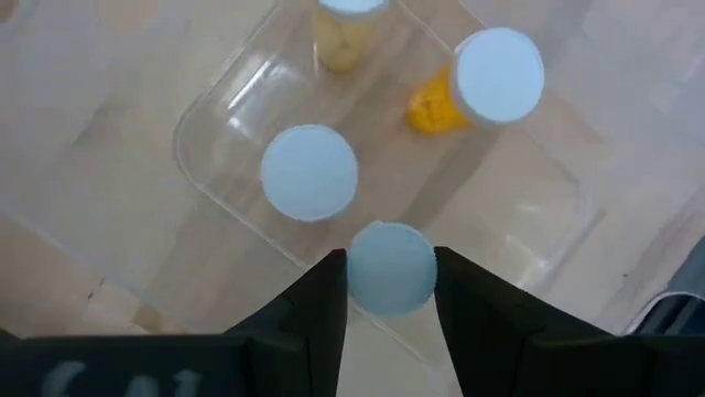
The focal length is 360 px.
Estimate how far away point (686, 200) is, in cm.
18.4
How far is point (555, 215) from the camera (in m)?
0.177
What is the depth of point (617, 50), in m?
0.170
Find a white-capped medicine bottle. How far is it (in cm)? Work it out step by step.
Position in the image: (388, 268)
Endpoints: (392, 223), (392, 317)
Span in pixels = 317 − 223 = 94 px
Real span ≈ 2.6 cm
Distance from the camera = focal length × real span / span in pixels = 360 × 2.6 / 94 = 10.0 cm
